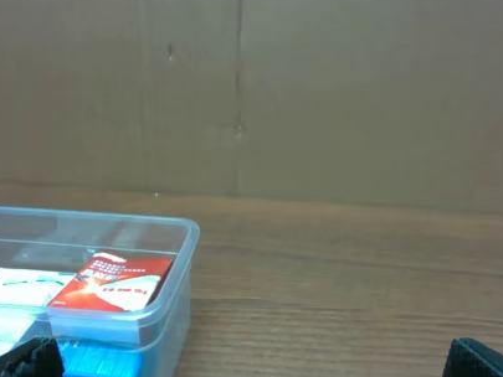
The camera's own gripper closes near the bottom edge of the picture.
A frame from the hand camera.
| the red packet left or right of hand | left |
